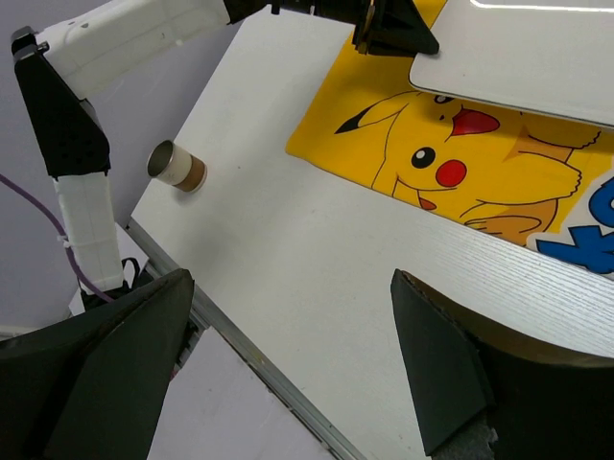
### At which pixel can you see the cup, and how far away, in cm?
(177, 168), 67 cm

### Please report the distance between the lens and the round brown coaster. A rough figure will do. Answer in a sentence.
I can't find the round brown coaster in this picture.

